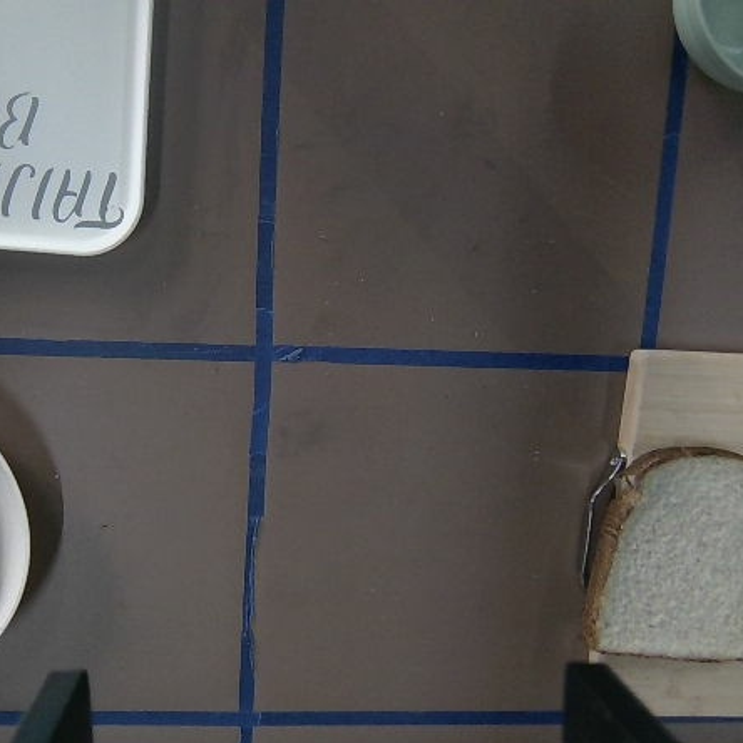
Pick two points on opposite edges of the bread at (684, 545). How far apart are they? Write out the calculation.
Real size: about 13.4 cm
Endpoints: (662, 657), (704, 447)
Size in pixels = sqrt((704 - 662)^2 + (657 - 447)^2) = 214 px
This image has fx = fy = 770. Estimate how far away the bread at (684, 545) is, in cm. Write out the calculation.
Depth = focal length * real size / size in pixels = 770 * 13.4 / 214 = 48.2 cm
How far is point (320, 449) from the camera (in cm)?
47.4
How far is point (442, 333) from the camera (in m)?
0.47
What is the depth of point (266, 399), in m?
0.47
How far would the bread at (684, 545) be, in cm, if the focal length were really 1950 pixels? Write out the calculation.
Depth = focal length * real size / size in pixels = 1950 * 13.4 / 214 = 122.1 cm
